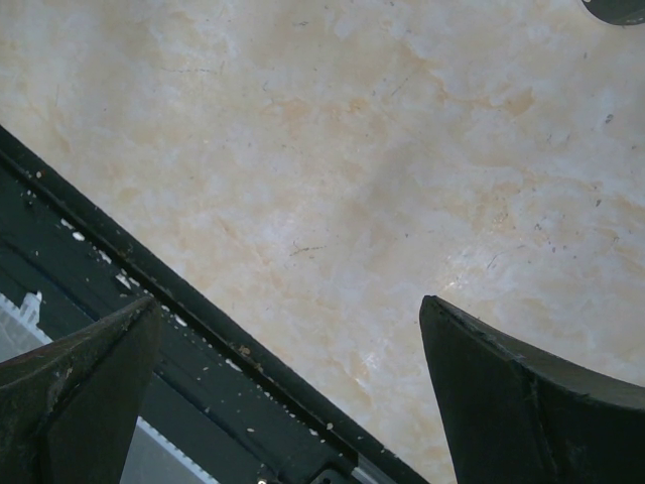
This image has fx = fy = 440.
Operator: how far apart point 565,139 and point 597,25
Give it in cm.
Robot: Straight line: 7.3 cm.
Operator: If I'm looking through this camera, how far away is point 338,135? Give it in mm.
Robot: The depth is 335 mm.
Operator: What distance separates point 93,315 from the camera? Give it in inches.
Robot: Depth: 16.2 in.
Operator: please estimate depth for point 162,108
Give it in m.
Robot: It's 0.357 m away.
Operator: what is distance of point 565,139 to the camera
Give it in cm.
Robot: Roughly 30.7 cm from the viewpoint.
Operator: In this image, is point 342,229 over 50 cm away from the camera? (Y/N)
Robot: N
